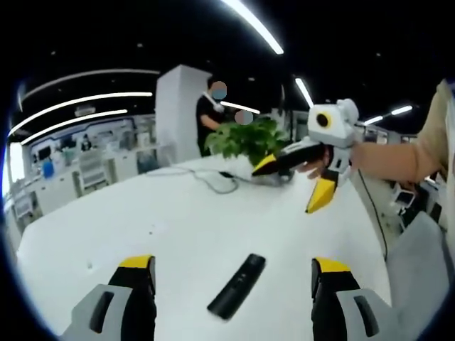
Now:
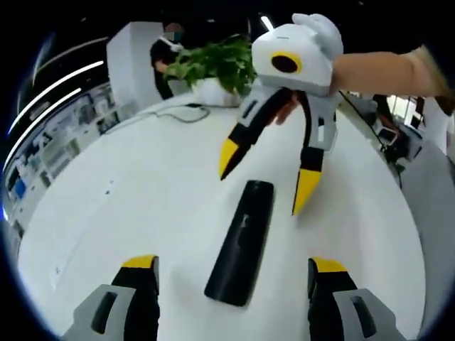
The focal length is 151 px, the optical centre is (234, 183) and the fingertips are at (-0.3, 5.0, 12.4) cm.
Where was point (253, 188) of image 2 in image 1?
[252, 259]
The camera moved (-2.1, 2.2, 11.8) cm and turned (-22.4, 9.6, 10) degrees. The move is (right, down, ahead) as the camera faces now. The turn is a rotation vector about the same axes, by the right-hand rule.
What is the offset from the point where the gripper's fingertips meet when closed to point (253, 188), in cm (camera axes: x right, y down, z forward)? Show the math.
Match in image 1: (252, 259)
Lens distortion: too large to triangulate
Estimated depth ≈ 19.3 cm
Right of the camera = (x − centre x) × depth ÷ focal length = (253 − 234) × 19.3 ÷ 151 = 2.4 cm
Down from the camera = (y − centre y) × depth ÷ focal length = (188 − 183) × 19.3 ÷ 151 = 0.6 cm
Offset = (right, down, depth) − fingertips = (2.4, 0.6, 19.3) − (-0.3, 5.0, 12.4) = (2.7, -4.4, 6.9) cm
Between the fingers? no
